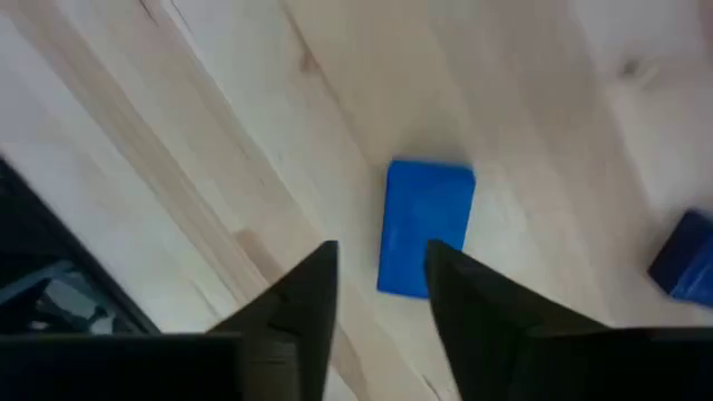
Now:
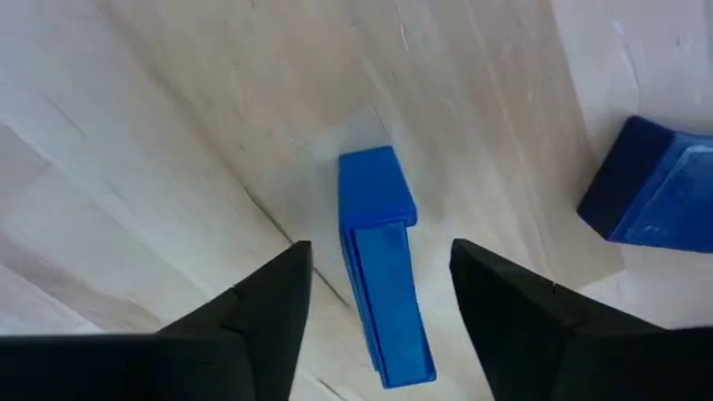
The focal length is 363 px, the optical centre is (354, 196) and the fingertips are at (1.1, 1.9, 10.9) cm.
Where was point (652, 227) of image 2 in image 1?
[705, 291]
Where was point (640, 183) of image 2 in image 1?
[695, 255]
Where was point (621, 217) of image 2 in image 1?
[679, 277]
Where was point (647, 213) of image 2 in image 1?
[703, 278]
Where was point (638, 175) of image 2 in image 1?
[694, 250]
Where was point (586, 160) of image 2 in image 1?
[654, 234]
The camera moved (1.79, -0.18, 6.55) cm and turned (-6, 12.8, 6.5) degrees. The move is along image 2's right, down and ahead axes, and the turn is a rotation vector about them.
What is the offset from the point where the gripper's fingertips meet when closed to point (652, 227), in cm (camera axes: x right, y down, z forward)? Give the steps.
Match in image 1: (705, 291)
Lens distortion: small
Without the rotation = (705, 291) rotated by (6, -12.8, -6.5) degrees = (575, 210)
Parallax in x = 575 - 652 = -77 px
Pixels from centre = 575 - 354 = 221 px
Depth = (focal length * move right - pixels from centre * move ahead) / parallax = (363 * 1.79 - 221 * 6.55) / (-77) = (649.77 - 1447.55) / (-77) = -797.78 / (-77) = 10.4 cm
Right of the camera ≈ 8.7 cm
Down from the camera ≈ 0.9 cm
From the fingertips = (right, down, depth) - fingertips = (8.7, 0.9, 10.4) - (1.1, 1.9, 10.9) = (7.6, -1.0, -0.5) cm
Between the fingers? no
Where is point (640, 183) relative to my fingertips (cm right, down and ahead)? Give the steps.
Match in image 1: (695, 255)
Lens distortion: small
Without the rotation = (695, 255) rotated by (6, -12.8, -6.5) degrees = (567, 182)
Parallax in x = 567 - 640 = -73 px
Pixels from centre = 567 - 354 = 213 px
Depth = (focal length * move right - pixels from centre * move ahead) / parallax = (363 * 1.79 - 213 * 6.55) / (-73) = (649.77 - 1395.15) / (-73) = -745.38 / (-73) = 10.2 cm
Right of the camera = (x - centre x) * depth / focal length = (640 - 354) * 10.2 / 363 = 8.0 cm
Down from the camera = (y - centre y) * depth / focal length = (183 - 196) * 10.2 / 363 = -0.4 cm
From the fingertips = (right, down, depth) - fingertips = (8.0, -0.4, 10.2) - (1.1, 1.9, 10.9) = (6.9, -2.3, -0.7) cm
Between the fingers? no
